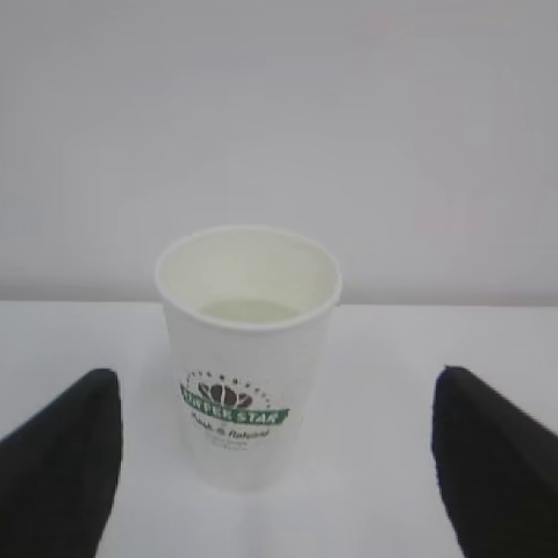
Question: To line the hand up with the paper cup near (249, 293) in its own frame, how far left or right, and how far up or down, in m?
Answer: It's 0.013 m to the left and 0.054 m down in the gripper's frame.

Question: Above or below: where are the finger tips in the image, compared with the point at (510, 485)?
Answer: The finger tips appear above the point at (510, 485) in the image.

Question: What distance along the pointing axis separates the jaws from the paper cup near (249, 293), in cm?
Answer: It's 17.9 cm.

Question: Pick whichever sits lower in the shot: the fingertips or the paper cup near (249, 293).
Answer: In the shot, the fingertips appear lower than the paper cup near (249, 293).

